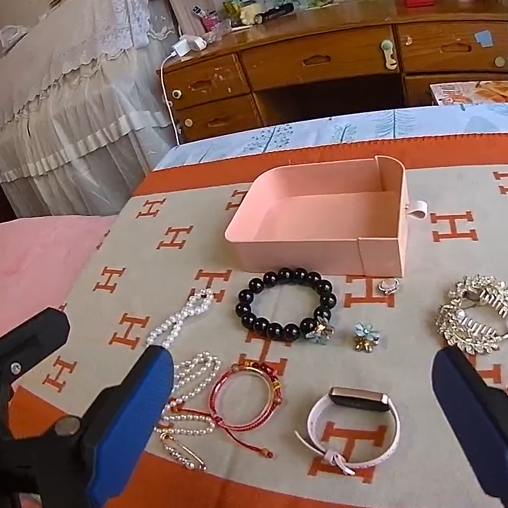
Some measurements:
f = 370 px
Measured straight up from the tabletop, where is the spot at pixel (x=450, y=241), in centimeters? 0.0
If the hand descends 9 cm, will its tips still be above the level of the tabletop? yes
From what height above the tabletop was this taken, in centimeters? 26.7
